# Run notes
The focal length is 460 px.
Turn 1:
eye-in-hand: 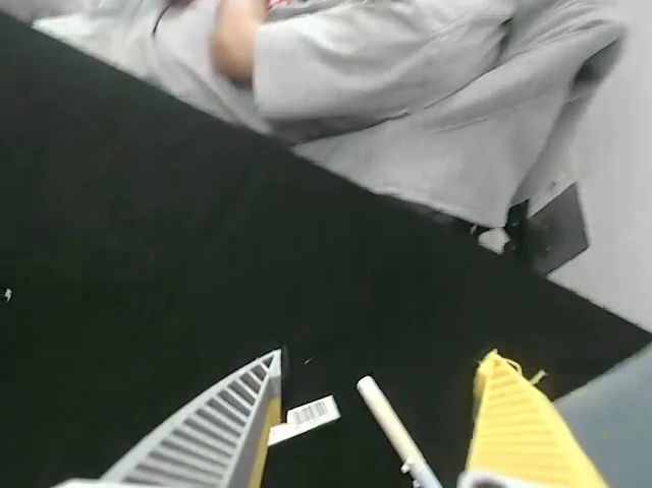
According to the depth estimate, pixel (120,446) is 10.7 inches from the camera.
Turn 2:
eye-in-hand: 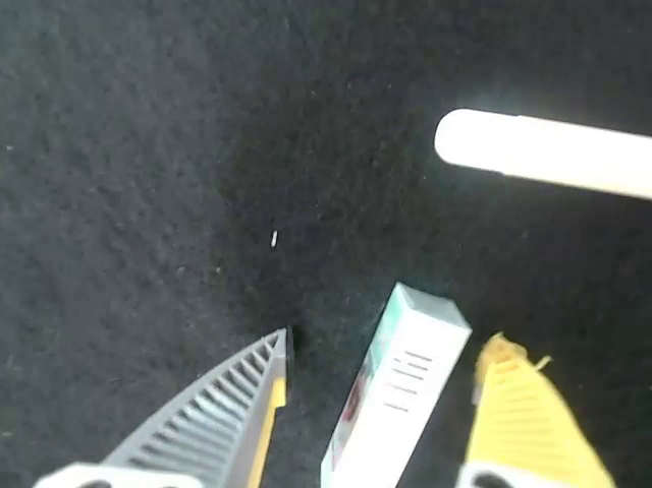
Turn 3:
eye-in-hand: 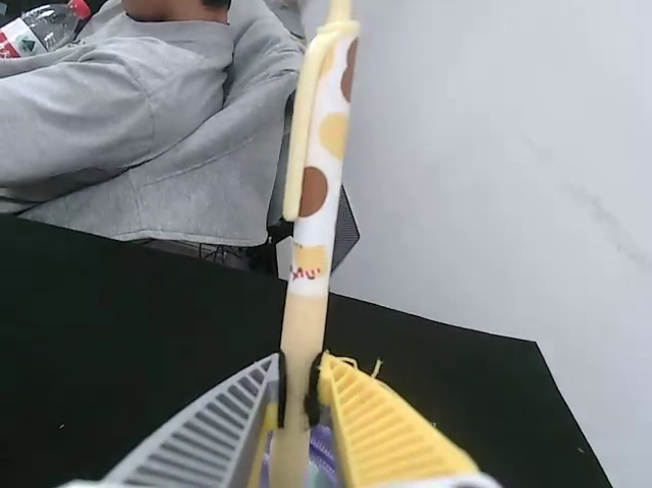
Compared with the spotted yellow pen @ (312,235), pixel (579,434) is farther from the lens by 21.3 inches.
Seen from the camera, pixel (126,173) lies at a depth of 24.0 inches.
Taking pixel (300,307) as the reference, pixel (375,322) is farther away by 19.1 inches.
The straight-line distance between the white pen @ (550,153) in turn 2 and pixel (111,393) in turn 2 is 5.4 inches.
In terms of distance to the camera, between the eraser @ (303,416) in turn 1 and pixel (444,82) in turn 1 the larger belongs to pixel (444,82) in turn 1.
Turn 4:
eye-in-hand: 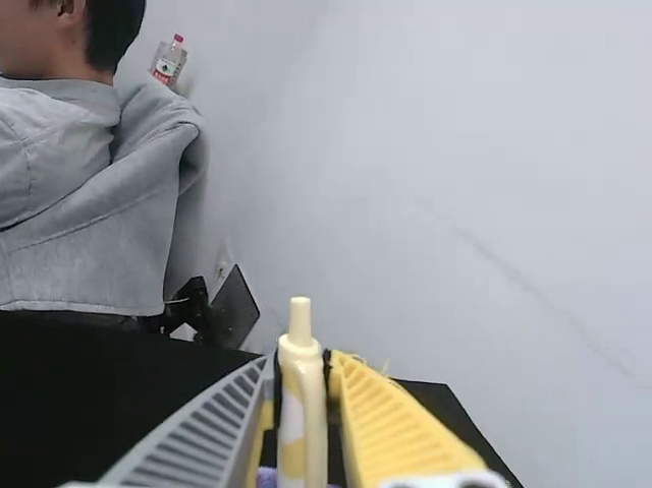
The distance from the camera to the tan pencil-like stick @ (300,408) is 4.8 inches.
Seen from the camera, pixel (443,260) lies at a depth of 31.5 inches.
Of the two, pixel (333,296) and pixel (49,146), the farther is pixel (333,296).
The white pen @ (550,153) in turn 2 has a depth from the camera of 4.2 inches.
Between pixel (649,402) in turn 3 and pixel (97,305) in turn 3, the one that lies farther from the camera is pixel (649,402) in turn 3.
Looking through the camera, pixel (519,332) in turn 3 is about 30.5 inches away.
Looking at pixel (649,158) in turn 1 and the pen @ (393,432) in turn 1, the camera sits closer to the pen @ (393,432) in turn 1.
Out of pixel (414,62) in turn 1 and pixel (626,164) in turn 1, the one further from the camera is pixel (626,164) in turn 1.
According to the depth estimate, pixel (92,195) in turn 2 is 4.6 inches from the camera.
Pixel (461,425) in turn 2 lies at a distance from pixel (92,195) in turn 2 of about 4.9 inches.
